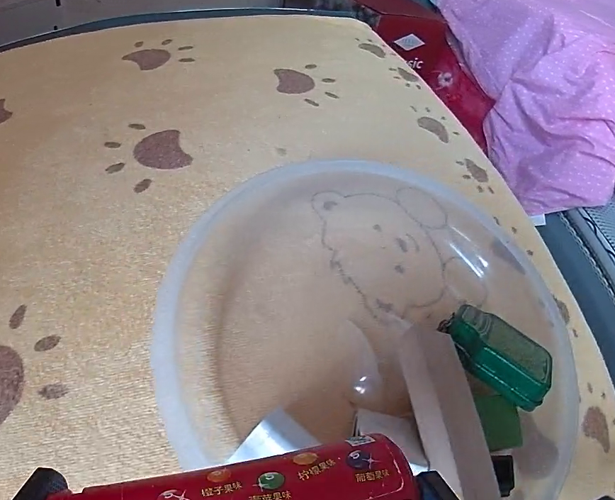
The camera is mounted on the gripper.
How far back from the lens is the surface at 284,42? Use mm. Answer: 409 mm
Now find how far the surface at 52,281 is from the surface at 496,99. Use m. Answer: 1.240 m
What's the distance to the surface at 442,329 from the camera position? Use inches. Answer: 9.0 in
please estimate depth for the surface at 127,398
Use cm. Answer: 18.0 cm
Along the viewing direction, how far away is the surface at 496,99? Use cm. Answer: 113.1 cm
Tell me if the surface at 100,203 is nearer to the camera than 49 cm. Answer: yes
